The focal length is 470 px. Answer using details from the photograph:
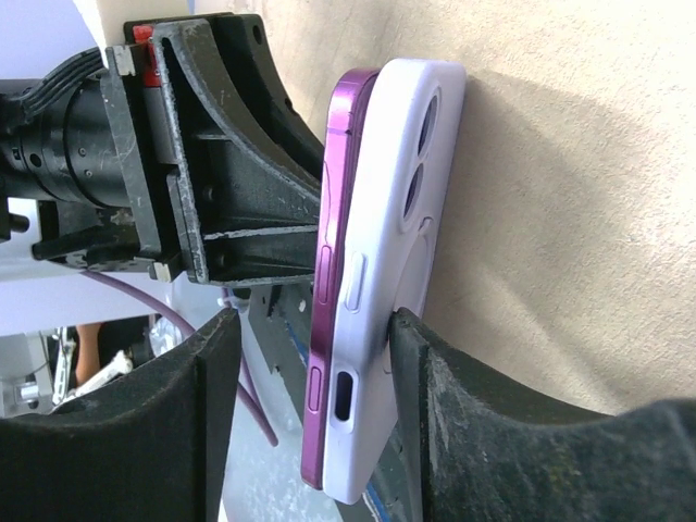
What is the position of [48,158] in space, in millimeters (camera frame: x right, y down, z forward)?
(-125, -43, 189)

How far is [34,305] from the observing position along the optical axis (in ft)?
2.868

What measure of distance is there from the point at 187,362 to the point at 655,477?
81mm

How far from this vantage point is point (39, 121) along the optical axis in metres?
0.184

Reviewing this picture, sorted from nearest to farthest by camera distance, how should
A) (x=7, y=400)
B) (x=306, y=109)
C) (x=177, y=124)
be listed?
(x=177, y=124), (x=306, y=109), (x=7, y=400)

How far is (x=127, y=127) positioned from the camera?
0.163 meters

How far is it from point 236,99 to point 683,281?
0.479ft

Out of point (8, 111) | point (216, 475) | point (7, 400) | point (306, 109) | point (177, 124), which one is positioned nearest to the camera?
point (216, 475)

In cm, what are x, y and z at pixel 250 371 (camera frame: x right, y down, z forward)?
(-9.3, 10.5, 44.3)

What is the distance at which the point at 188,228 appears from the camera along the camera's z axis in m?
0.182

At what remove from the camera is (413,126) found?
0.125 metres

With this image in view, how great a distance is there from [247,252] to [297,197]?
3.4 centimetres

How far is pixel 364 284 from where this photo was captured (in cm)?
13.4

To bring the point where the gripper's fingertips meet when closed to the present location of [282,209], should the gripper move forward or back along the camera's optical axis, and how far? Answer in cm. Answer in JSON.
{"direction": "forward", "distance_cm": 3.4}

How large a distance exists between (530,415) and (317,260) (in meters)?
0.084

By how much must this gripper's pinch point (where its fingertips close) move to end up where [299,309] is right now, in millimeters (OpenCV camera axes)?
(-23, 16, 174)

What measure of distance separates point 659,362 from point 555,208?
1.97 inches

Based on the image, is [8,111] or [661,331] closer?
[661,331]

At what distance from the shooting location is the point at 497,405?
0.075 metres

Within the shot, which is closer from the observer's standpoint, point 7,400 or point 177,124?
point 177,124

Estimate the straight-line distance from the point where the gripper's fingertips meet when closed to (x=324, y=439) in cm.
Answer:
4.2

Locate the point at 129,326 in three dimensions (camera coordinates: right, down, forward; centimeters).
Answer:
(-73.6, 22.2, 154.3)

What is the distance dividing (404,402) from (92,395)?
0.245ft

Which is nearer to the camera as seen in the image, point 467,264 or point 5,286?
point 467,264

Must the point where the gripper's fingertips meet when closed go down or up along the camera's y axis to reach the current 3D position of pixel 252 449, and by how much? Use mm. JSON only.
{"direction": "down", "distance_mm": 173}

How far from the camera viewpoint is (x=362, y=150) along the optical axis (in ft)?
0.419

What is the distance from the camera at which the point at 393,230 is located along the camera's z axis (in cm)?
13.3
